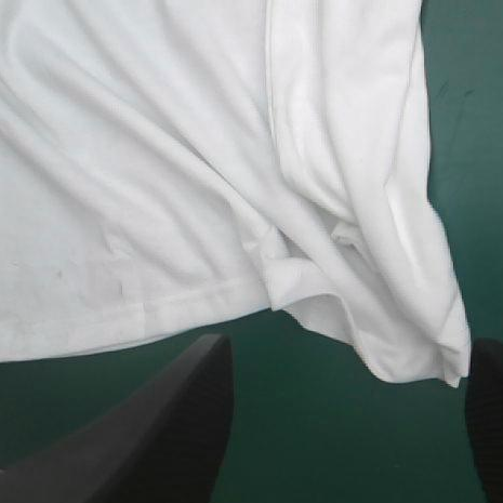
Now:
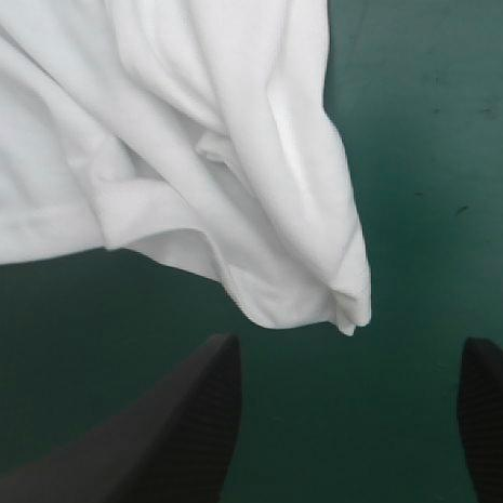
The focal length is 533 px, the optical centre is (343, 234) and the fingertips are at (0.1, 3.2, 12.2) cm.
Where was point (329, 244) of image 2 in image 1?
[435, 306]
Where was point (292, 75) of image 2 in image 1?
[403, 175]
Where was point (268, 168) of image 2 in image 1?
[387, 246]
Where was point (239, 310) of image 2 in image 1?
[365, 367]
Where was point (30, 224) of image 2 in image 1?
[220, 293]
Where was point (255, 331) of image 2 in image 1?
[377, 385]
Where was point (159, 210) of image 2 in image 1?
[308, 280]
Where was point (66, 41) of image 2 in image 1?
[243, 160]
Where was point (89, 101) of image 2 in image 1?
[257, 202]
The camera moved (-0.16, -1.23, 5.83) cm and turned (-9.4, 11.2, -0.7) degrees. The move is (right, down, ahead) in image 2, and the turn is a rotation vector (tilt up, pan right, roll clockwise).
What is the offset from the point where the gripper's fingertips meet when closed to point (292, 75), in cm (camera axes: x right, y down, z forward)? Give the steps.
Match in image 1: (403, 175)
Lens distortion: small
With the camera's turn undone = (403, 175) rotated by (9.4, -11.2, 0.7) degrees = (300, 84)
Parallax in y = 84 - 75 = 9 px, too small to triangulate
Estimated depth ~ 20.3 cm
Right of the camera = (x - centre x) * depth / focal length = (292 - 343) * 20.3 / 533 = -1.9 cm
Down from the camera = (y - centre y) * depth / focal length = (75 - 234) * 20.3 / 533 = -6.1 cm
From the fingertips = (right, down, depth) - fingertips = (-1.9, -6.1, 20.3) - (0.1, 3.2, 12.2) = (-2.0, -9.3, 8.1) cm
Would closing now pinch that exact spot? no
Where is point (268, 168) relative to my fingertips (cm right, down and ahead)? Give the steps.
Match in image 1: (387, 246)
Lens distortion: small, but the shift is too small to rely on once the turn is undone
Estimated depth ~ 19.8 cm
Right of the camera = (x - centre x) * depth / focal length = (268 - 343) * 19.8 / 533 = -2.8 cm
Down from the camera = (y - centre y) * depth / focal length = (168 - 234) * 19.8 / 533 = -2.5 cm
From the fingertips = (right, down, depth) - fingertips = (-2.8, -2.5, 19.8) - (0.1, 3.2, 12.2) = (-2.9, -5.7, 7.6) cm
Would closing now pinch that exact spot? no
